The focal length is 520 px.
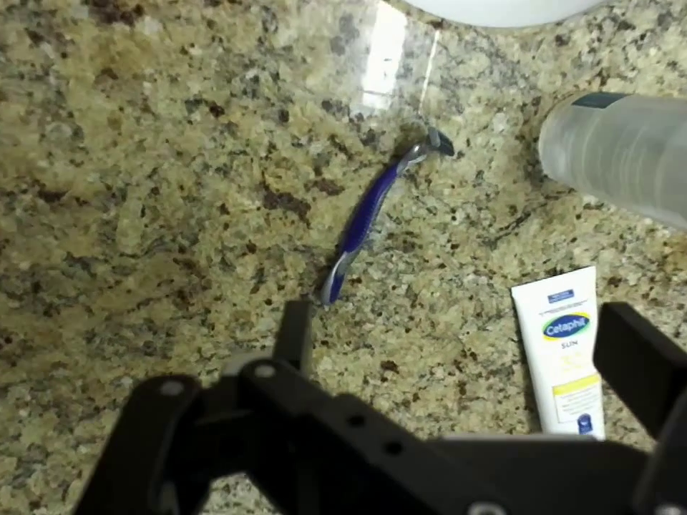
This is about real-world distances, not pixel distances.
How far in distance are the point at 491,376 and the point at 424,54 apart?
225 mm

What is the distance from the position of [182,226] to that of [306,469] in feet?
0.755

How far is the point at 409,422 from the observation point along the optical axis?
1.242 ft

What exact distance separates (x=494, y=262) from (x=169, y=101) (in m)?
0.218

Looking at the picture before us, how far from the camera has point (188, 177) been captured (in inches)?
11.56

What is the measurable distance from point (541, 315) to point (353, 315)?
131 mm

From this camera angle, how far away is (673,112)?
227 millimetres

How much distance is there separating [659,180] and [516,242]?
12.5 cm

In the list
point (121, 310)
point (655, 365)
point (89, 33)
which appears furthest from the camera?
point (121, 310)

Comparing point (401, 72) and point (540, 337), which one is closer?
point (401, 72)

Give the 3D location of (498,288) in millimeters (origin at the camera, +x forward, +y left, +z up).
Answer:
(351, -104, -21)

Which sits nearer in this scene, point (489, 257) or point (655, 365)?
point (655, 365)

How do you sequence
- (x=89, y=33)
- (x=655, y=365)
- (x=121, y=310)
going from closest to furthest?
(x=655, y=365) < (x=89, y=33) < (x=121, y=310)

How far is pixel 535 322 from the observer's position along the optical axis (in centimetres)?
35.9

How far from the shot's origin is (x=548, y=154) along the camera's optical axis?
308 millimetres

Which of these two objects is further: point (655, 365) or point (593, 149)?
point (593, 149)

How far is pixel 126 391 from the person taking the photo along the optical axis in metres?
0.334

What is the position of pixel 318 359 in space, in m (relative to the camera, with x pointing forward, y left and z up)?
(0.348, 0.016, -0.068)

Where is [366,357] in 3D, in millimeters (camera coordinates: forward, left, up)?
(354, -15, -68)

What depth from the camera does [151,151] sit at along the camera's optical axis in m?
0.286

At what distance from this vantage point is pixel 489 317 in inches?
14.08

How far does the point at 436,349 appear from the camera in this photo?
0.360 metres

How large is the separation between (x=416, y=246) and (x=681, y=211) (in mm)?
151
